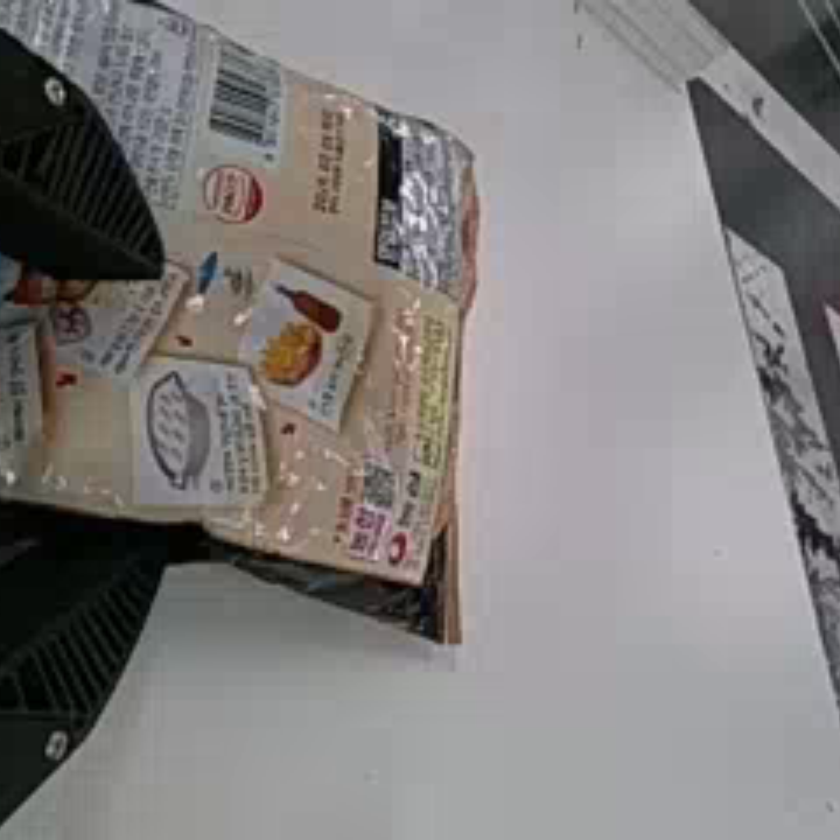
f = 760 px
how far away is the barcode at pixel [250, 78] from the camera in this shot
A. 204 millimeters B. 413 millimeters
A.
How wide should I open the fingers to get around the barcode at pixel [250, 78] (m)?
0.016 meters.
